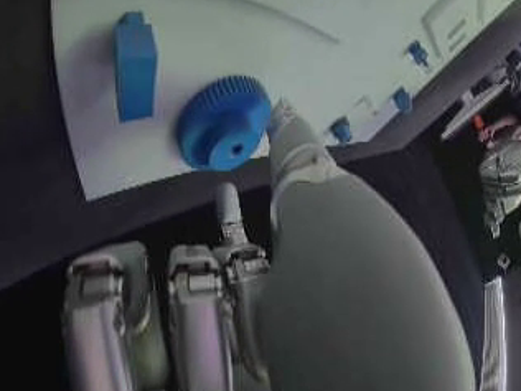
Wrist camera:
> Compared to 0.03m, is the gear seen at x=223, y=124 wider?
Yes
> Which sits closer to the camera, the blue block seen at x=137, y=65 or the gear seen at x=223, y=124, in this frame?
The blue block
